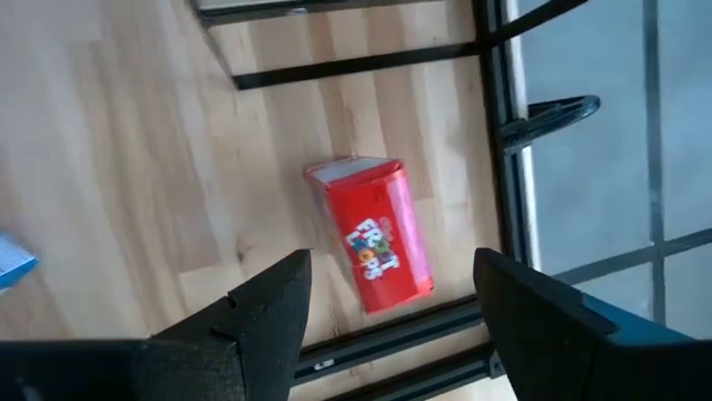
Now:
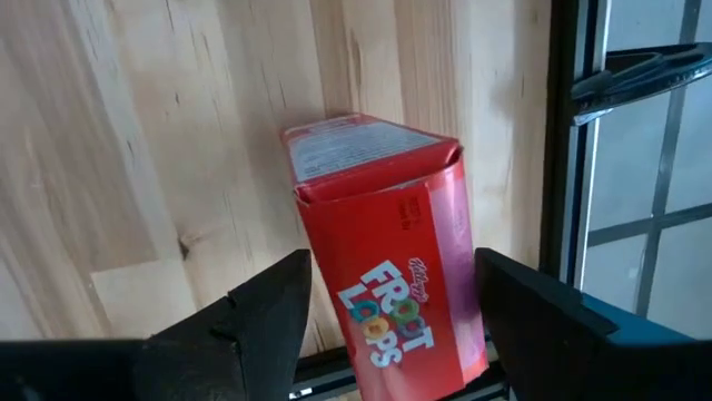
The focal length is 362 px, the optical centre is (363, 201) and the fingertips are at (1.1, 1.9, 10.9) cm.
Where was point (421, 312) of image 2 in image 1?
[389, 247]
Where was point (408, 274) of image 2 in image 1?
[381, 226]
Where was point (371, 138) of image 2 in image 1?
[358, 165]
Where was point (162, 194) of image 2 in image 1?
[227, 217]
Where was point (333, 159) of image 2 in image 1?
[338, 175]
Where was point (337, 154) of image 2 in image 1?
[343, 174]
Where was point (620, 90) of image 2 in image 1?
[534, 128]
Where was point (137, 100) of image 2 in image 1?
[214, 154]
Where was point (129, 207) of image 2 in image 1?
[206, 227]
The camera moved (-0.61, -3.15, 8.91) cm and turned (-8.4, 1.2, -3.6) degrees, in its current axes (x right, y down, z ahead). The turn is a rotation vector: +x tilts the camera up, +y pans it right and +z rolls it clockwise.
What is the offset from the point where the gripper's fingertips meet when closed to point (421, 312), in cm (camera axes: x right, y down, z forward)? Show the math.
Same point in image 1: (389, 247)
Lens distortion: small
With the camera's turn undone = (389, 247) rotated by (8.4, -1.2, 3.6) degrees = (380, 195)
Parallax in y = 195 − 312 = -117 px
Pixels from centre = 195 − 201 = -6 px
Depth = (focal length × move down − pixels from centre × move ahead) / parallax = (362 × (-3.15) − (-6) × 8.91) / (-117) = (-1140.3 − (-53.46)) / (-117) = -1086.84 / (-117) = 9.3 cm
Right of the camera = (x − centre x) × depth / focal length = (421 − 363) × 9.3 / 362 = 1.5 cm
Down from the camera = (y − centre y) × depth / focal length = (312 − 201) × 9.3 / 362 = 2.9 cm
From the fingertips = (right, down, depth) − fingertips = (1.5, 2.9, 9.3) − (1.1, 1.9, 10.9) = (0.4, 1.0, -1.6) cm
Between the fingers? yes
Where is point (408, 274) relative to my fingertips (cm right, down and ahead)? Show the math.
Same point in image 1: (381, 226)
Lens distortion: small
With the camera's turn undone = (381, 226) rotated by (8.4, -1.2, 3.6) degrees = (373, 174)
Parallax in y = 174 − 274 = -100 px
Pixels from centre = 174 − 201 = -27 px
Depth = (focal length × move down − pixels from centre × move ahead) / parallax = (362 × (-3.15) − (-27) × 8.91) / (-100) = (-1140.3 − (-240.57)) / (-100) = -899.73 / (-100) = 9.0 cm
Right of the camera = (x − centre x) × depth / focal length = (408 − 363) × 9.0 / 362 = 1.1 cm
Down from the camera = (y − centre y) × depth / focal length = (274 − 201) × 9.0 / 362 = 1.8 cm
From the fingertips = (right, down, depth) − fingertips = (1.1, 1.8, 9.0) − (1.1, 1.9, 10.9) = (0.0, -0.1, -1.9) cm
Between the fingers? yes
